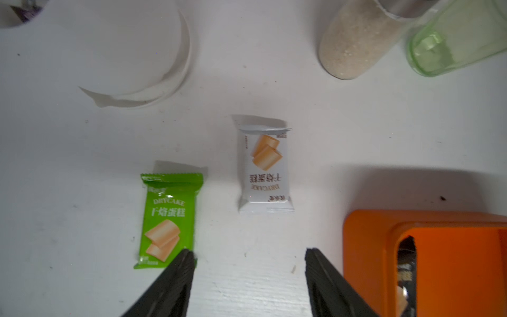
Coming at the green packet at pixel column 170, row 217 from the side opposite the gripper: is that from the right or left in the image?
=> left
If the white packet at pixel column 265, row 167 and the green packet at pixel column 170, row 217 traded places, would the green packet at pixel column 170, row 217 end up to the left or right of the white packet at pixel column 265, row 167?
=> right
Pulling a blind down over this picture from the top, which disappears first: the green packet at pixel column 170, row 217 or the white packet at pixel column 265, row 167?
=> the white packet
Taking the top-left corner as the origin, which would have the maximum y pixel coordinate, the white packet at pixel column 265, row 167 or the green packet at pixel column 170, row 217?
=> the green packet
